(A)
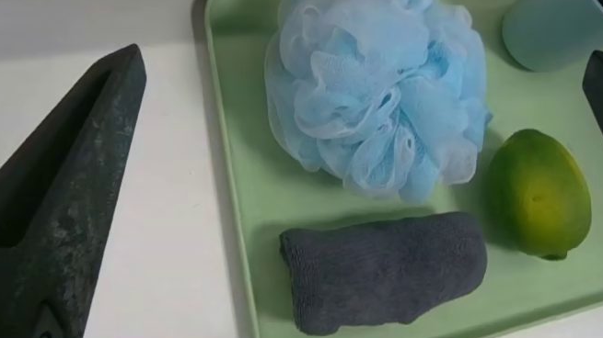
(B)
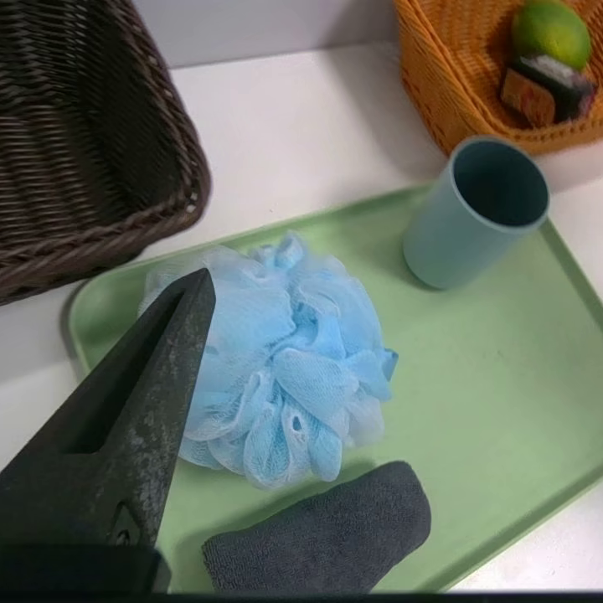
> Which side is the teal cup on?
Right.
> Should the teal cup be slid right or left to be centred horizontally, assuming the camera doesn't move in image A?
Left.
